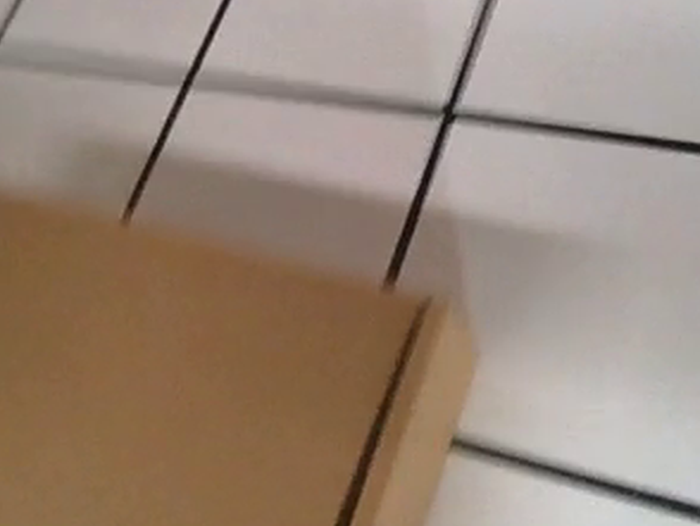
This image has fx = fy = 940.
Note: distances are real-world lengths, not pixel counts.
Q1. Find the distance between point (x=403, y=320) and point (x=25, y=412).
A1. 100mm.

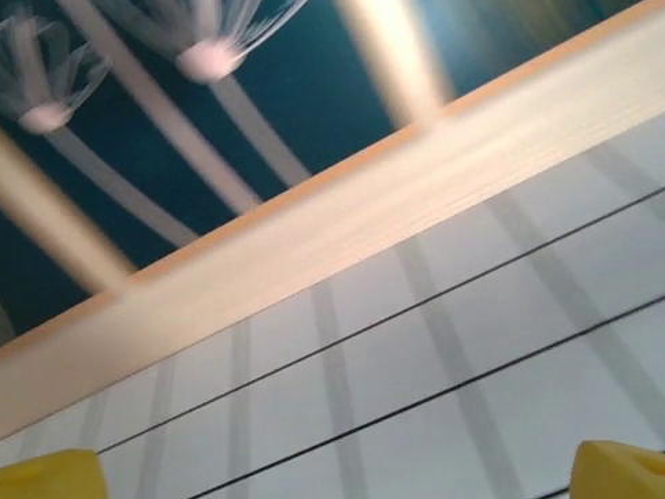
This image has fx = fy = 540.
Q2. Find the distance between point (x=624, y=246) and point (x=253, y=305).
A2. 359mm.

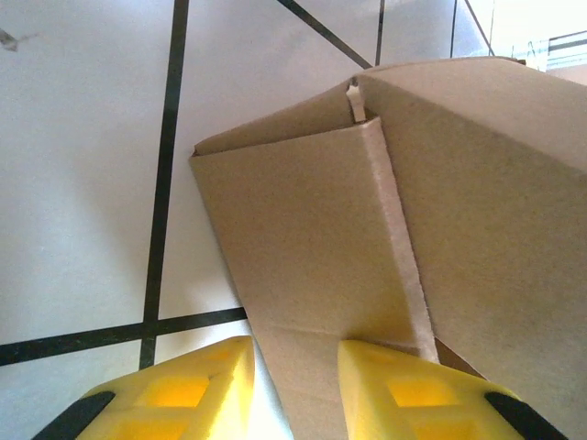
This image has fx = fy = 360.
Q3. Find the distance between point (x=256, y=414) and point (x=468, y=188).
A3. 98mm.

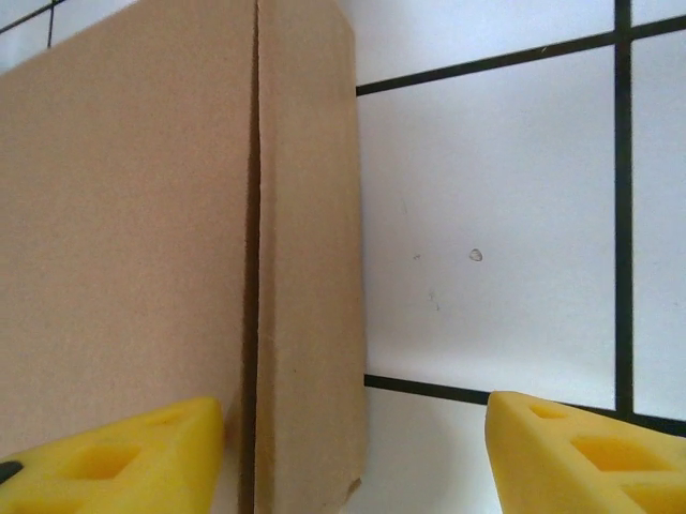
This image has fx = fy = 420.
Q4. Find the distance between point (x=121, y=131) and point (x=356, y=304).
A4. 92mm.

